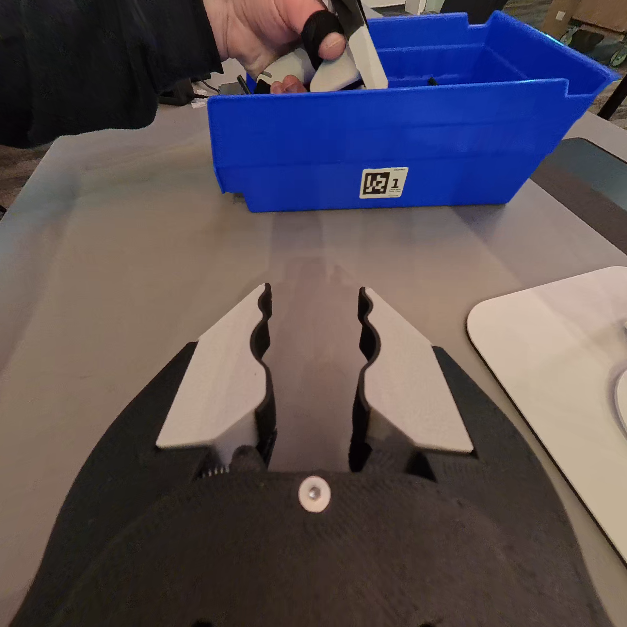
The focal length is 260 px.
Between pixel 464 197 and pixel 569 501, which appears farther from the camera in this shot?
pixel 464 197

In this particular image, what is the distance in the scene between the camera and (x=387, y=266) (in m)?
0.229

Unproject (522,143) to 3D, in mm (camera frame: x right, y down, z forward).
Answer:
(166, -135, 209)

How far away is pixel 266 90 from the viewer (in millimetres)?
264

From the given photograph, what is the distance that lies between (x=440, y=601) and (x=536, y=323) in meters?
0.208

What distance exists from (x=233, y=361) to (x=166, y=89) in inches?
13.41

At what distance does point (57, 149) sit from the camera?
376 mm

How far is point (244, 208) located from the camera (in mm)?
283

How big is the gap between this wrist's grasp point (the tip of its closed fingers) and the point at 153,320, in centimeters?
13.9

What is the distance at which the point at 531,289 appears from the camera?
0.204 m

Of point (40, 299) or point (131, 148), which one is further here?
point (131, 148)

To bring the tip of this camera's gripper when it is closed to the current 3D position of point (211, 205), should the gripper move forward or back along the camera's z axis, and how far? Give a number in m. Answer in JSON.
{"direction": "forward", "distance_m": 0.136}

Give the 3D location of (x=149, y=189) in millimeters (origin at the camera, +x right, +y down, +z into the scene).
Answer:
(-194, -146, 310)

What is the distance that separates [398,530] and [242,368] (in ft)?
0.183

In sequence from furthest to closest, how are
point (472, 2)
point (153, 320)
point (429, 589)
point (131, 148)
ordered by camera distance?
point (472, 2) → point (131, 148) → point (153, 320) → point (429, 589)

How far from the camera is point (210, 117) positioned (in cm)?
19.7

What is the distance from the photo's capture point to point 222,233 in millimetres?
262

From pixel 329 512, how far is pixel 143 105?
382 millimetres

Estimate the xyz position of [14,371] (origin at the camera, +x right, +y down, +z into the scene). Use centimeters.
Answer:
(-21.2, 4.1, 18.7)

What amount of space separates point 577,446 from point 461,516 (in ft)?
0.518

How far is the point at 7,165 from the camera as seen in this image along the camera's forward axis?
1.785 m

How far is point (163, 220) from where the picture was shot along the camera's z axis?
0.907 feet

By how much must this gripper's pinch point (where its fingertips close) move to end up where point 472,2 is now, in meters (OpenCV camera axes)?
(0.454, -0.876, 0.600)

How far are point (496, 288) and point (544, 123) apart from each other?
12.3 centimetres

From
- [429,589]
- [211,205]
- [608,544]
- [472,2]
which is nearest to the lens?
[429,589]

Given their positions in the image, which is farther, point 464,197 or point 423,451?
point 464,197

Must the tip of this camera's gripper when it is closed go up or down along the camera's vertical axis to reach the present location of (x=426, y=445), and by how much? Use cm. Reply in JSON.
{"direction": "down", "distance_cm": 4.6}
